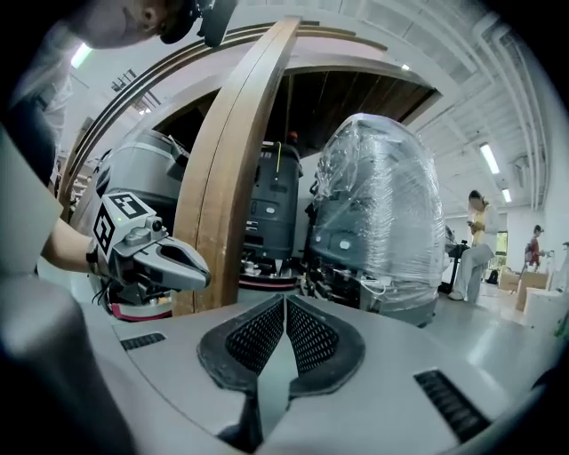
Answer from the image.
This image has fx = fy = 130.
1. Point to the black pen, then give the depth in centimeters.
can't see any black pen
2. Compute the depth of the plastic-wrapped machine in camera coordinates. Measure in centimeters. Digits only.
43.1
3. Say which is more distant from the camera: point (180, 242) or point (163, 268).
point (180, 242)
